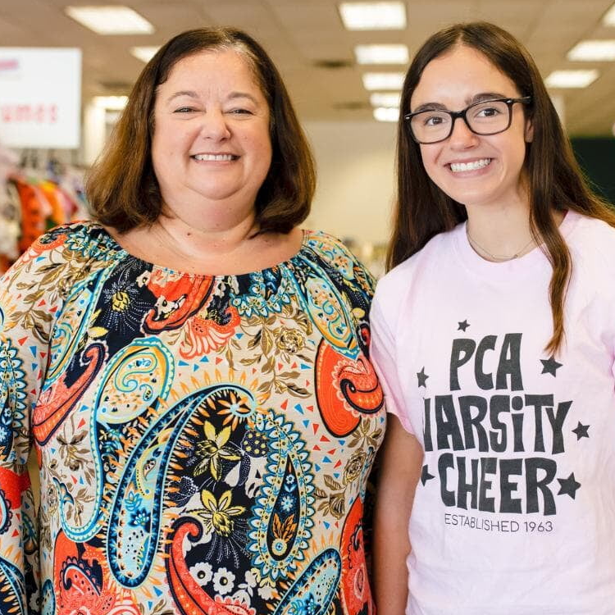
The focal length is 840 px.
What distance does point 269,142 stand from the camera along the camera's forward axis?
4.80ft

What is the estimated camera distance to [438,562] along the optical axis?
126cm

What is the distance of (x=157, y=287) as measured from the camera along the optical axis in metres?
1.31

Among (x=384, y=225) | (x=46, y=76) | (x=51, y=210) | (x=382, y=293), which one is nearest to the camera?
(x=382, y=293)

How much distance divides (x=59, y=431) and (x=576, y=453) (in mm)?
747

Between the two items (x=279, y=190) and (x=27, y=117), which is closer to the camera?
(x=279, y=190)

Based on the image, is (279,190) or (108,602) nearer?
(108,602)

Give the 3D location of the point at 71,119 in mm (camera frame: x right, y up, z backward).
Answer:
(-967, 772, -3499)

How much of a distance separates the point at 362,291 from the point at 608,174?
16013 mm

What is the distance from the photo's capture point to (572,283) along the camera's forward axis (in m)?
1.20

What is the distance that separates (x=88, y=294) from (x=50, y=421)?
0.65 ft

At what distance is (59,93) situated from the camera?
3.49 m

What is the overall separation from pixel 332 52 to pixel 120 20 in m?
2.28

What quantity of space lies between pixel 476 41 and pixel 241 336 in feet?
1.89

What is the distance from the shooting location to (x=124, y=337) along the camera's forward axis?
49.6 inches

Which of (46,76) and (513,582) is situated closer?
(513,582)

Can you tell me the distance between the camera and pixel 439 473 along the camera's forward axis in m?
1.26

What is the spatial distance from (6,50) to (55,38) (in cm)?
502

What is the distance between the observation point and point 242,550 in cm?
122

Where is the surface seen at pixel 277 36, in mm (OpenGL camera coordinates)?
(-282, 2576, -8052)

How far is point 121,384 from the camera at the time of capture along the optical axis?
1.23m

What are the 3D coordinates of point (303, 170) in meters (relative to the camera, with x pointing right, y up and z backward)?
(-0.01, 0.26, -1.59)

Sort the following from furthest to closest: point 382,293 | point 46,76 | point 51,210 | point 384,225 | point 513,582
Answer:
point 384,225 > point 51,210 > point 46,76 > point 382,293 > point 513,582
